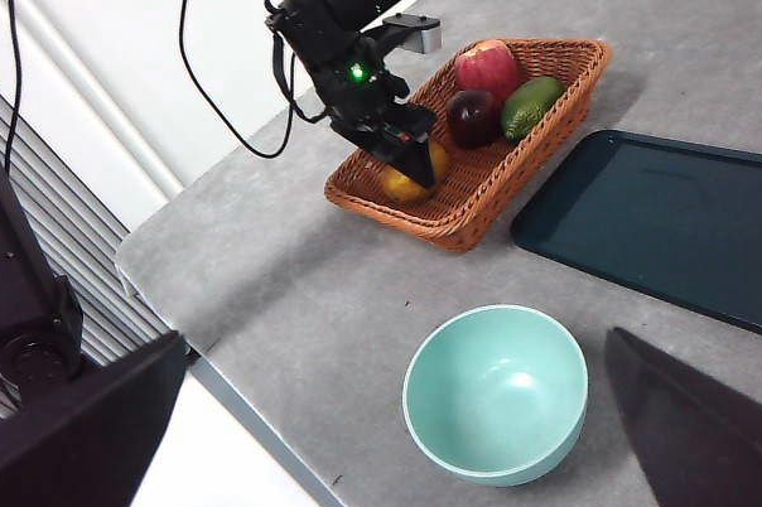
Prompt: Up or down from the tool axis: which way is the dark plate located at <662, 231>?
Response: Move the gripper down.

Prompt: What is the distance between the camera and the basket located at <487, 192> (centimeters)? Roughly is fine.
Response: 49 cm or so.

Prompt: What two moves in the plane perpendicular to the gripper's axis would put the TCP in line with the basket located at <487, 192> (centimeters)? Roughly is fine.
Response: It's 8 cm to the right and 9 cm down in the gripper's frame.

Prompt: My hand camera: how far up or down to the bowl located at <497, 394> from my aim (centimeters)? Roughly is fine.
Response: Around 19 cm down, I think.

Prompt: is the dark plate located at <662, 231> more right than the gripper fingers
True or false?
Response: True.

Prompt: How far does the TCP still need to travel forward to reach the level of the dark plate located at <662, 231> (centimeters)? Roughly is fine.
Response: Around 32 cm forward.

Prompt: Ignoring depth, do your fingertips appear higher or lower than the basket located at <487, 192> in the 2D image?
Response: The fingertips are lower in the 2D image.

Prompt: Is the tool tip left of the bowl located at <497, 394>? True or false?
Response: True.

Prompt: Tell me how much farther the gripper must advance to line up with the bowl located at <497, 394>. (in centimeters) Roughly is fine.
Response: 22 cm in the pointing direction.

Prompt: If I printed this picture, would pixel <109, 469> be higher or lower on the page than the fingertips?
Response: Pixel <109, 469> is lower in the picture.

